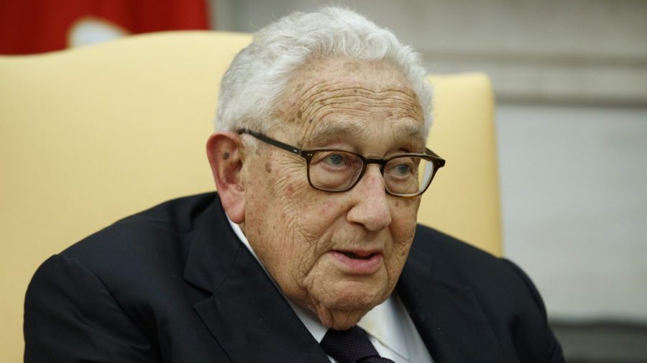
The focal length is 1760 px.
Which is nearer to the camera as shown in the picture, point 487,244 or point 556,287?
point 487,244

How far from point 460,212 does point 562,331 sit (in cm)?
339

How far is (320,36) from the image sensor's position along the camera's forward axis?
169 inches

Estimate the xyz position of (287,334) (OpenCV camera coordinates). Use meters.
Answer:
(-0.09, 0.37, 4.23)

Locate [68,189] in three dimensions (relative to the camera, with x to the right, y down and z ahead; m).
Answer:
(-0.74, 0.02, 5.12)

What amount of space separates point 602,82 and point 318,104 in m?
5.02

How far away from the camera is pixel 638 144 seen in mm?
9266

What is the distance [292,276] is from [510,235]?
493cm

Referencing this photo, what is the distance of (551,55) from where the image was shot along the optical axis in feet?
29.1

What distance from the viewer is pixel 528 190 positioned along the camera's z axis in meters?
9.15

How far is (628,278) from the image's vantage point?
364 inches

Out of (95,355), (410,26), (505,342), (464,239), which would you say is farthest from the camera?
(410,26)

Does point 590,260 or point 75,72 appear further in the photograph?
point 590,260

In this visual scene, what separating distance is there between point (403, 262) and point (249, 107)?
1.88 feet

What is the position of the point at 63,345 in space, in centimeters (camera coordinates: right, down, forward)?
(-60, 38, 404)

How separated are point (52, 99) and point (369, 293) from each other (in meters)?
1.49

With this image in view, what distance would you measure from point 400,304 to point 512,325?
1.23 ft

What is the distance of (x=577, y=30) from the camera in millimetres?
8891

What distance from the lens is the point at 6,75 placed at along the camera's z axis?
5.26 metres

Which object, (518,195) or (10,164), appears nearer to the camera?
(10,164)

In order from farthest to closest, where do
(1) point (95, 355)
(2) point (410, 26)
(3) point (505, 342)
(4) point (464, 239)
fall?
(2) point (410, 26) → (4) point (464, 239) → (3) point (505, 342) → (1) point (95, 355)

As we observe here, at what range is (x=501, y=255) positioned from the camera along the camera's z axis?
19.8 ft

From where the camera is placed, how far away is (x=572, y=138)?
915 cm
